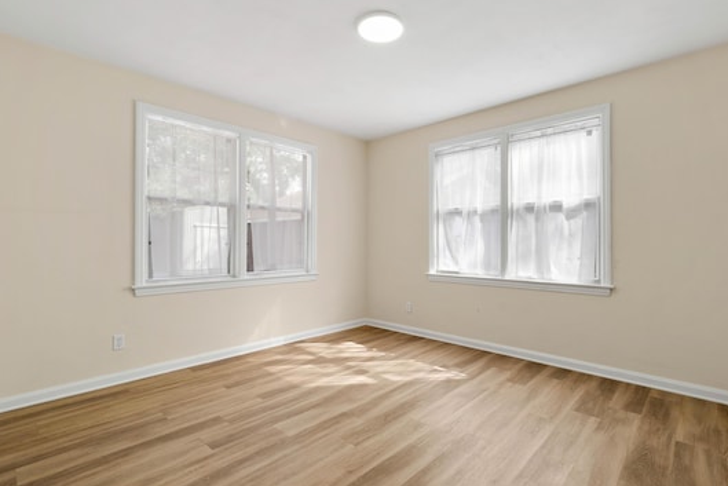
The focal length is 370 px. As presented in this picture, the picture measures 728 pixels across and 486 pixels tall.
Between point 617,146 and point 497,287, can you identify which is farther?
point 497,287

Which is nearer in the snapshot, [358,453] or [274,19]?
[358,453]

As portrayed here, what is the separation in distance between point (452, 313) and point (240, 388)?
2520mm

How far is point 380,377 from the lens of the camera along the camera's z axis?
3371 mm

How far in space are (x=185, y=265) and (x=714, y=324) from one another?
4650mm

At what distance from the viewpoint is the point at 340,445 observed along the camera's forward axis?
7.52 ft

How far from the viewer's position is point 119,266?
3378 millimetres

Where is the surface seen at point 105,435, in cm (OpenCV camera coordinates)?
(-163, 123, 247)

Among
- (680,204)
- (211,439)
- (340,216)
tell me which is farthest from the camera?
(340,216)

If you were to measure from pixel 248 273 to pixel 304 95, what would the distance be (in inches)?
80.0

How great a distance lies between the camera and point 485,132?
4.19m

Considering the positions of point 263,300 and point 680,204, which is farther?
point 263,300

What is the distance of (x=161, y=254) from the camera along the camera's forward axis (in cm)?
369

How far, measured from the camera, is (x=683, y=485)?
5.97ft

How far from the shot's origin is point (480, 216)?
4307 millimetres

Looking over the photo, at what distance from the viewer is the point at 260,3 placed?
7.93 feet

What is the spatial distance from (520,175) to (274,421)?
3.30m

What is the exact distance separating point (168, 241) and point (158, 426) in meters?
1.77

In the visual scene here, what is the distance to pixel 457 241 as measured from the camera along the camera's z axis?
4.54 m

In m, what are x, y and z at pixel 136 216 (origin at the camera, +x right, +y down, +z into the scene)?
(-2.01, -0.23, 3.46)

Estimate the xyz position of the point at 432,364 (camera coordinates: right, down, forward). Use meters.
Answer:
(0.71, 1.22, 3.73)

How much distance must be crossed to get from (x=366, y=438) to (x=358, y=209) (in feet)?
11.6

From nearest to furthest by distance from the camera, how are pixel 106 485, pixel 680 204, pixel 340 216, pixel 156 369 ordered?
1. pixel 106 485
2. pixel 680 204
3. pixel 156 369
4. pixel 340 216
